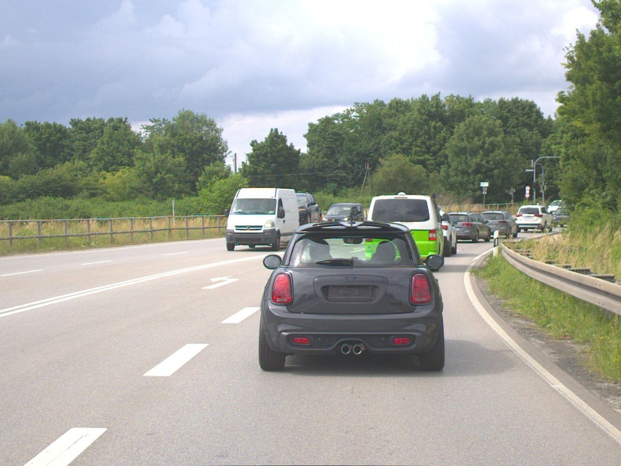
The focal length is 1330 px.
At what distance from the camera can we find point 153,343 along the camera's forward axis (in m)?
15.4

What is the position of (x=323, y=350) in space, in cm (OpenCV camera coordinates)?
(11, 102, 1160)

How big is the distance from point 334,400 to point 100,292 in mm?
14916

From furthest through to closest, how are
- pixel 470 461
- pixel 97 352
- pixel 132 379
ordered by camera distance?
pixel 97 352 > pixel 132 379 > pixel 470 461

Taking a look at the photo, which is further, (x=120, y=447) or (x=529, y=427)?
(x=529, y=427)

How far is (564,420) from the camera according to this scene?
9737 millimetres

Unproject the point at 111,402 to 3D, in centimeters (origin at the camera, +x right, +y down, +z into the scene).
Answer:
(-158, 134, 1054)

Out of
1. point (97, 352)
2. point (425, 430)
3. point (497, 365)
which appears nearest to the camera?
point (425, 430)

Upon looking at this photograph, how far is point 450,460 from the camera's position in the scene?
8.19 m

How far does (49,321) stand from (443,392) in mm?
8566

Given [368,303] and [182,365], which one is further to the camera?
[182,365]

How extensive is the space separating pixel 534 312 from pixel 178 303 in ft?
19.4

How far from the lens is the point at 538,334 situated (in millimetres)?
16644

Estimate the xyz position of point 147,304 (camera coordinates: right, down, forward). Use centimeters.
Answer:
(-267, 116, 2182)

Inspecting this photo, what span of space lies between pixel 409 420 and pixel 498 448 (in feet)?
4.29

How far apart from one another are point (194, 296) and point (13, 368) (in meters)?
11.2

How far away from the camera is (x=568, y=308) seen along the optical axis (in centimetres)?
1786

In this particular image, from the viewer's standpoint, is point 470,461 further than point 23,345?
No

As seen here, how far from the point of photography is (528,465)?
316 inches

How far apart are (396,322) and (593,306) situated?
5.52 m

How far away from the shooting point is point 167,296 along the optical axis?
23827 millimetres

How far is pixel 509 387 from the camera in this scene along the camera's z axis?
11.4m

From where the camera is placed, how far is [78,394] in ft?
36.2
